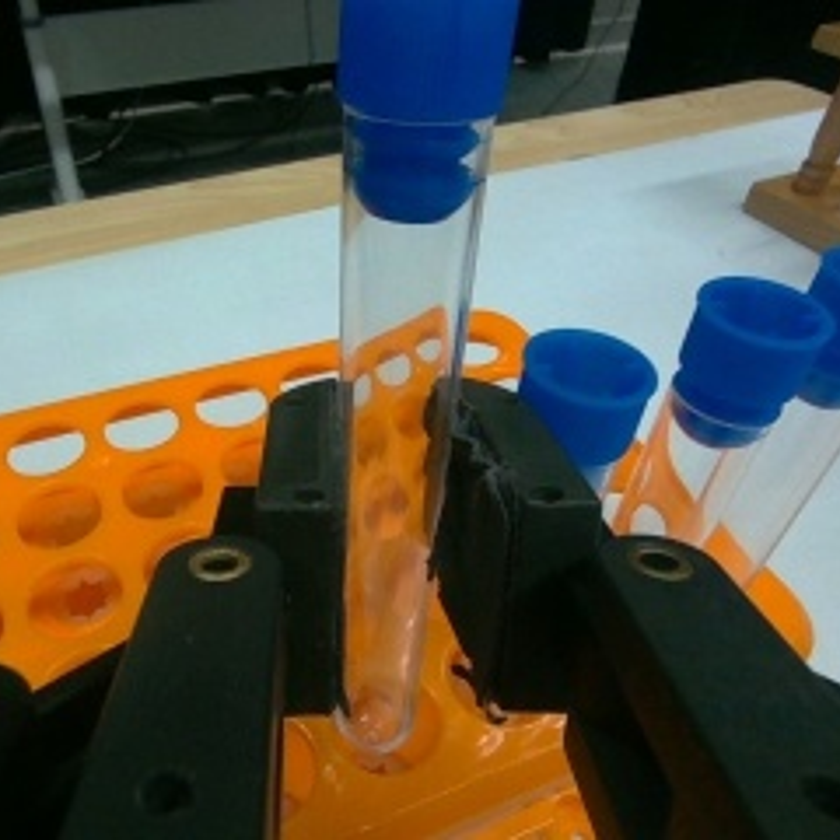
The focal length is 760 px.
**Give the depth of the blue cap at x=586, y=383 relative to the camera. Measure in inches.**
3.1 inches

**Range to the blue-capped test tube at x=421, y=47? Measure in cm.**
5.3 centimetres

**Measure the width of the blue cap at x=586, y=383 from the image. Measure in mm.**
12 millimetres

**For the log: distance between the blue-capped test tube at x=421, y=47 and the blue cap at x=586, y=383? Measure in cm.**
4.0 centimetres

